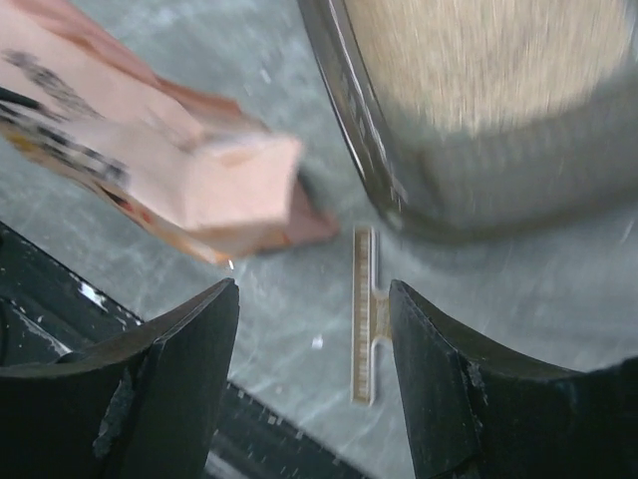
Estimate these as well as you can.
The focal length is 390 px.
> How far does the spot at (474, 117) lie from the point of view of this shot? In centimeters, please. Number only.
32.0
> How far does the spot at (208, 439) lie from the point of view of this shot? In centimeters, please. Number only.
11.4
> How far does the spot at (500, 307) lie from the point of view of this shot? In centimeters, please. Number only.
31.7
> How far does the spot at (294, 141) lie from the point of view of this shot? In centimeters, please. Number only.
19.1
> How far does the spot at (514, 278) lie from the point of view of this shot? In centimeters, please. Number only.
31.6
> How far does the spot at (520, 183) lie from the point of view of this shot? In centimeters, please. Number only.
24.6
